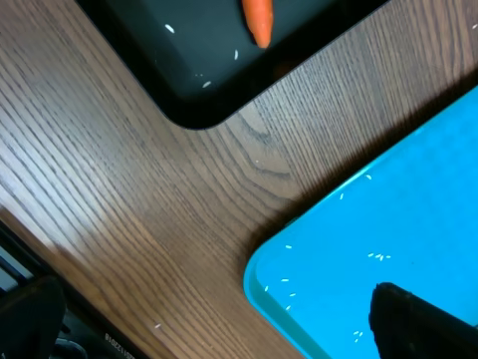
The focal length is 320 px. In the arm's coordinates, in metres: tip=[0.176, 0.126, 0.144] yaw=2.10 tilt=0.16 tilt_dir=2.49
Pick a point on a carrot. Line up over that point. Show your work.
Carrot: at (260, 24)
Going straight down, the gripper lands at: (185, 145)
Gap right in the picture ≈ 0.046 m
Gap up in the picture ≈ 0.080 m
Picture right, in the arm's axes = (cos(yaw), sin(yaw)) = (cos(2.10), sin(2.10)) = (-0.505, 0.863)
Picture up, in the arm's axes = (-sin(yaw), cos(yaw)) = (-0.863, -0.505)
Move = gap right * picture right + gap up * picture up = 0.046 * (-0.505, 0.863) + 0.080 * (-0.863, -0.505) = (-0.092, -0.001) m
Goal = tip + move = (0.176, 0.126) + (-0.092, -0.001) = (0.084, 0.125) m
Distance to move = sqrt((-0.092)^2 + (-0.001)^2) = 0.092 m
Lined up before moving (within 0.02 m)? 0.092 >= 0.02, so no
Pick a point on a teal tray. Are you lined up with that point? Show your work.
Teal tray: at (432, 209)
Going straight down, the gripper lands at: (185, 145)
Gap right in the picture ≈ 0.219 m
Gap up in the picture ≈ -0.065 m
Picture right, in the arm's axes = (cos(yaw), sin(yaw)) = (cos(2.10), sin(2.10)) = (-0.505, 0.863)
Picture up, in the arm's axes = (-sin(yaw), cos(yaw)) = (-0.863, -0.505)
Move = gap right * picture right + gap up * picture up = 0.219 * (-0.505, 0.863) + (-0.065) * (-0.863, -0.505) = (-0.054, 0.222) m
Goal = tip + move = (0.176, 0.126) + (-0.054, 0.222) = (0.122, 0.348) m
Distance to move = sqrt((-0.054)^2 + 0.222^2) = 0.228 m
Lined up (within 0.02 m)? 0.228 >= 0.02, so no
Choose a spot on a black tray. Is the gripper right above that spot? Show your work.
Black tray: at (178, 60)
Going straight down, the gripper lands at: (185, 145)
Gap right in the picture ≈ -0.004 m
Gap up in the picture ≈ 0.059 m
Picture right, in the arm's axes = (cos(yaw), sin(yaw)) = (cos(2.10), sin(2.10)) = (-0.505, 0.863)
Picture up, in the arm's axes = (-sin(yaw), cos(yaw)) = (-0.863, -0.505)
Move = gap right * picture right + gap up * picture up = -0.004 * (-0.505, 0.863) + 0.059 * (-0.863, -0.505) = (-0.049, -0.033) m
Goal = tip + move = (0.176, 0.126) + (-0.049, -0.033) = (0.127, 0.093) m
Distance to move = sqrt((-0.049)^2 + (-0.033)^2) = 0.059 m
Lined up (within 0.02 m)? 0.059 >= 0.02, so no
